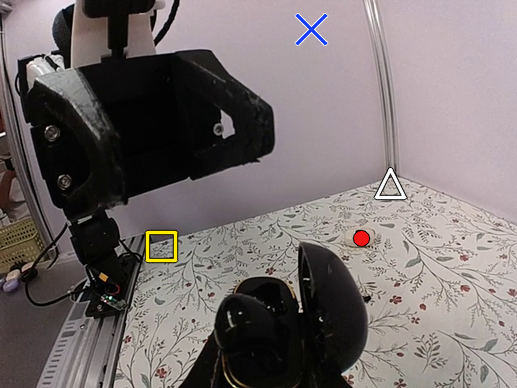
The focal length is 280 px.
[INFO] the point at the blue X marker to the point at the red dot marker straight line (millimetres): 537
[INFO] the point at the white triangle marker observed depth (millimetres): 699
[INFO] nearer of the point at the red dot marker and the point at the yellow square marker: point at the red dot marker
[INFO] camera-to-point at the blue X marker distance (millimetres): 626
